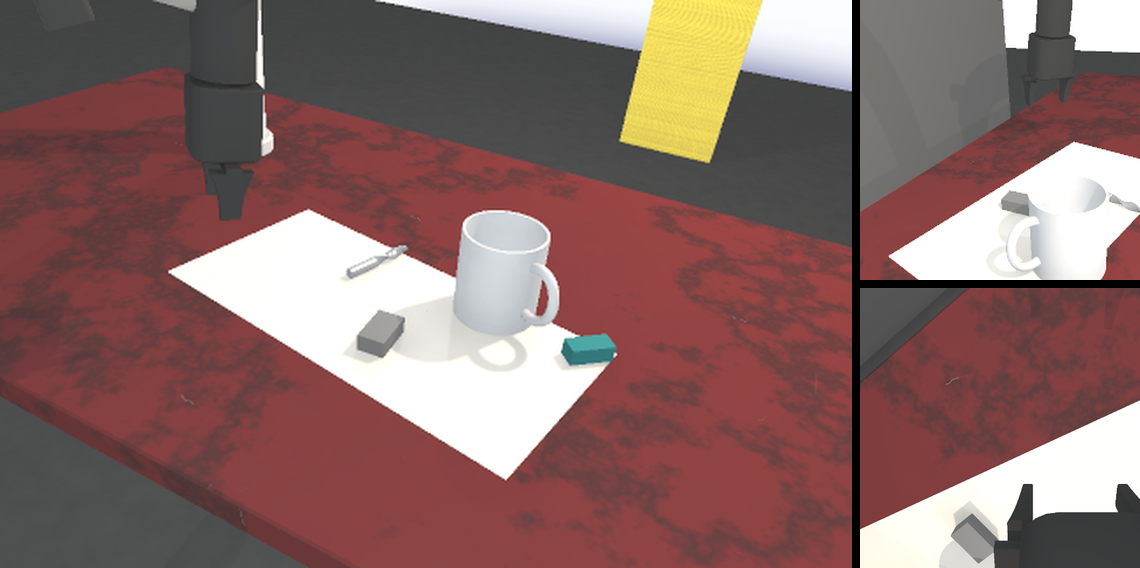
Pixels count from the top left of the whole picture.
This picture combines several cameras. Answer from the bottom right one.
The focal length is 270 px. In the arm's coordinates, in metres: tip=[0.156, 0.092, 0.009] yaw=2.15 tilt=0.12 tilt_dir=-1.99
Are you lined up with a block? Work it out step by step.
Block: at (974, 538)
Spot straight below the gripper: (1067, 440)
Error right in the picture ≈ -0.100 m
Error up in the picture ≈ -0.109 m
Picture right, in the arm's axes = (cos(yaw), sin(yaw)) = (cos(2.15), sin(2.15)) = (-0.547, 0.837)
Picture up, in the arm's axes = (-sin(yaw), cos(yaw)) = (-0.837, -0.547)
Move = error right × picture right + error up × picture up = -0.100 × (-0.547, 0.837) + (-0.109) × (-0.837, -0.547) = (0.146, -0.024) m
New position = tip + move = (0.156, 0.092) + (0.146, -0.024) = (0.302, 0.068) m
Distance to move = √(0.146² + (-0.024)²) = 0.148 m
Lined up (within 0.02 m)? 0.148 ≥ 0.02, so no
